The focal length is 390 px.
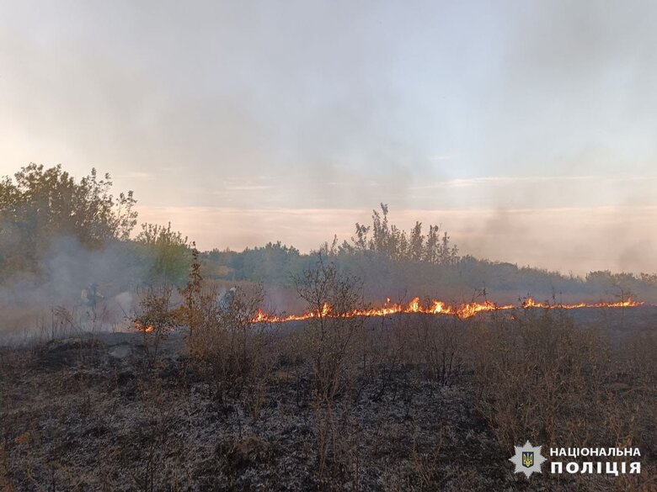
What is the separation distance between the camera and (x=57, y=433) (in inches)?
186

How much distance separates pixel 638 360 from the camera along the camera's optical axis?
709 cm

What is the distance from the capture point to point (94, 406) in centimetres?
539

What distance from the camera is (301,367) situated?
707 centimetres

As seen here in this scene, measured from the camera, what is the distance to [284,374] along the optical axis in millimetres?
6488

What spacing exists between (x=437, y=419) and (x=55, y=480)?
4191mm

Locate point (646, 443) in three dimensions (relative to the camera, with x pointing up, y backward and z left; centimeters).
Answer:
(-214, -416, -344)

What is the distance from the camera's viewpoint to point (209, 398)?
17.8 feet

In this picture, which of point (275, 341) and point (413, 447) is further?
point (275, 341)

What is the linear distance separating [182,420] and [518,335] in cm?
553

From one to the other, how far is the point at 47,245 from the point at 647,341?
2021 cm

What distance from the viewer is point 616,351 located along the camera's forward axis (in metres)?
8.33

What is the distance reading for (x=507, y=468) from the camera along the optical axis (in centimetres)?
380

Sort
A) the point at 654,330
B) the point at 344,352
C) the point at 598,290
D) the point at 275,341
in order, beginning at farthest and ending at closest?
the point at 598,290
the point at 654,330
the point at 275,341
the point at 344,352

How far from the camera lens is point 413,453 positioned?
389 cm

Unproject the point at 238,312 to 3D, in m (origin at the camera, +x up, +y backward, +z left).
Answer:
(-1.03, -5.98, 1.39)

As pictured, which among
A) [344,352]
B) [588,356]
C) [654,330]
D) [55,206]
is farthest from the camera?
[55,206]

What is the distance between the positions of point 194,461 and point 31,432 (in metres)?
2.40

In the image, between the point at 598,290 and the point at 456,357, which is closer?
the point at 456,357

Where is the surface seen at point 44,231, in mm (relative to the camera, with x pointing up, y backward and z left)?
(597, -16062, 11858)

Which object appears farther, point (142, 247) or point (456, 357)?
point (142, 247)

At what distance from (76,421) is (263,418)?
247 centimetres

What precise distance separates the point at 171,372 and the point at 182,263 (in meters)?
14.8
